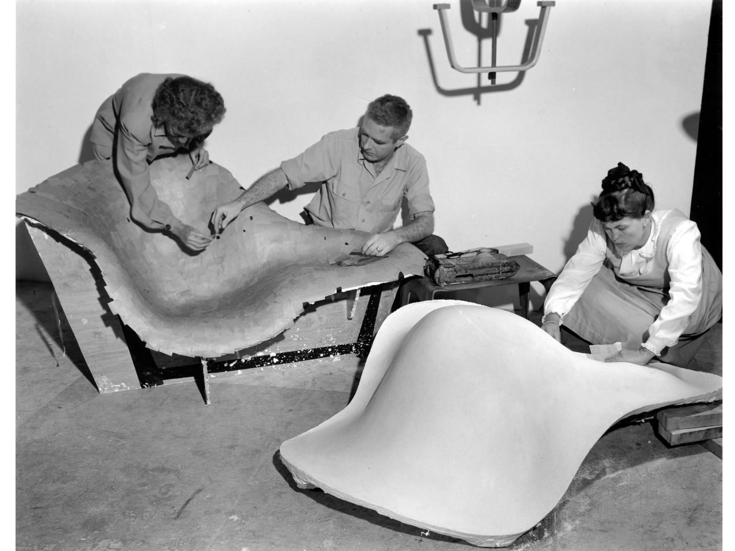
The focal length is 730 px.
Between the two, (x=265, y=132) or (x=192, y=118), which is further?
(x=265, y=132)

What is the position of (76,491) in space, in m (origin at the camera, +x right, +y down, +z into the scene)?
(-1.06, 0.79, 2.65)

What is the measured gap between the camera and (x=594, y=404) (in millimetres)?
2484

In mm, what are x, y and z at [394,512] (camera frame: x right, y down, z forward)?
(80, 706, 2162)

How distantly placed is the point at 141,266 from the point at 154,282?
10cm

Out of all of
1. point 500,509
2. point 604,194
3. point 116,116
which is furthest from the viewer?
point 116,116

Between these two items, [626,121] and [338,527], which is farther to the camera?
[626,121]

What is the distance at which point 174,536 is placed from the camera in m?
2.41

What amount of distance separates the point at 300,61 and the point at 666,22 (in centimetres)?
191

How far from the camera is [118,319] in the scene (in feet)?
10.5

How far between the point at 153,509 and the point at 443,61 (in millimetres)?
2556

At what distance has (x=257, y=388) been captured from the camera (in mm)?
3404

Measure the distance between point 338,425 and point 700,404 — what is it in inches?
55.9

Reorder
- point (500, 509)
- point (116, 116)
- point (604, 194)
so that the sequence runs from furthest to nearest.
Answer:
point (116, 116)
point (604, 194)
point (500, 509)

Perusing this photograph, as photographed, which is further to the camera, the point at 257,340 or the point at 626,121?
the point at 626,121

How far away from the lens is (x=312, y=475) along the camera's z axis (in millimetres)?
2319

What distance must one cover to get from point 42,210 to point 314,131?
152cm

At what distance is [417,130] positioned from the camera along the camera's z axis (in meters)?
3.89

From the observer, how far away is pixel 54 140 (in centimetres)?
413

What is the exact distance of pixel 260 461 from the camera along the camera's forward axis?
282 centimetres

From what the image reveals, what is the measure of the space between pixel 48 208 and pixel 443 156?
2009 mm

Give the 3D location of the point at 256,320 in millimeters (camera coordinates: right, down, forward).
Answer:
(-469, 191, 3079)

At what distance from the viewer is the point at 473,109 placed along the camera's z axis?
3.86 meters
